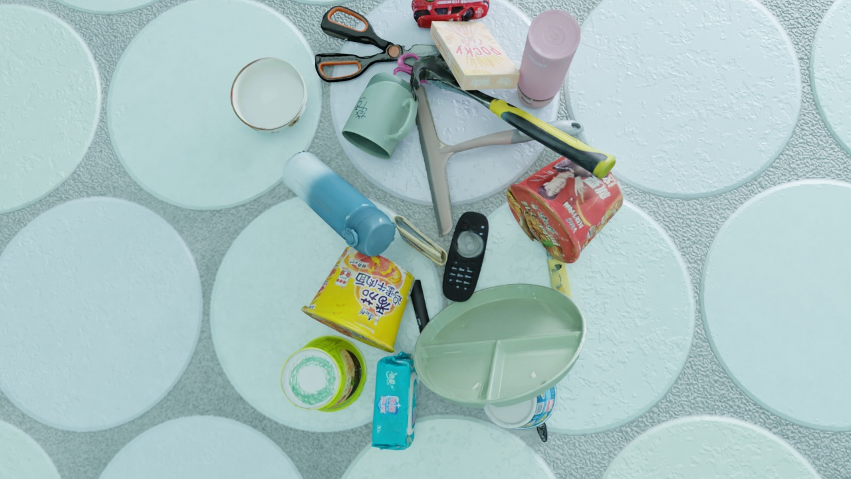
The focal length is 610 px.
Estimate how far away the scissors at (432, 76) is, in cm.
93.0
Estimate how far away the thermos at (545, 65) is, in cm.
84.3
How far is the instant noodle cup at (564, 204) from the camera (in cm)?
85.0
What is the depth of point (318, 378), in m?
0.78
